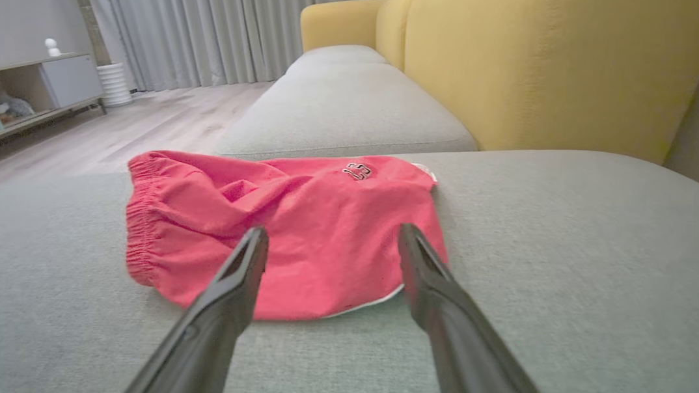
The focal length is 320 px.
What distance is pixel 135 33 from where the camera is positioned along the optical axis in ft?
10.803

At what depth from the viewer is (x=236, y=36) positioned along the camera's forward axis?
3.376 metres

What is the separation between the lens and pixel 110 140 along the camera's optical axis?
1.947 meters

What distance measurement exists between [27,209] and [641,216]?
26.36 inches

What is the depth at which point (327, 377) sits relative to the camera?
6.91 inches

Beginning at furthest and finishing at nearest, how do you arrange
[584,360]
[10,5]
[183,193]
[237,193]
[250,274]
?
[10,5]
[237,193]
[183,193]
[584,360]
[250,274]

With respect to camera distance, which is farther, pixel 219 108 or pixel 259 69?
pixel 259 69

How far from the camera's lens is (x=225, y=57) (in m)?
3.458

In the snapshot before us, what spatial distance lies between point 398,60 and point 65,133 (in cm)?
237.9

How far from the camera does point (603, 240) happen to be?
0.271 m

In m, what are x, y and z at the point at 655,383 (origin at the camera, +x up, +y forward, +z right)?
(-0.100, 0.169, 0.164)

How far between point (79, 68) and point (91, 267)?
9.729 feet

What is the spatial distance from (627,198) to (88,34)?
3.763 metres

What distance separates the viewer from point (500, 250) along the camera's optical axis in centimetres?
25.9

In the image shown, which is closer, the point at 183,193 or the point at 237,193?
the point at 183,193

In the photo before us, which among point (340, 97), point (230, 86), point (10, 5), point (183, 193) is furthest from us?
point (230, 86)

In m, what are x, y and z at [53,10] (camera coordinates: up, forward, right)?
(1.564, 2.479, -2.465)

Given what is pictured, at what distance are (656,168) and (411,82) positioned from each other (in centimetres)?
77.0

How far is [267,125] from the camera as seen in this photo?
2.280 ft

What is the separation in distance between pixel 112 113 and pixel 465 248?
10.750ft

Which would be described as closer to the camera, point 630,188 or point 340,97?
point 630,188

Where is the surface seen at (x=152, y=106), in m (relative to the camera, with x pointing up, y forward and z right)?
(0.809, 2.782, -1.760)

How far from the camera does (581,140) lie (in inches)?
22.56
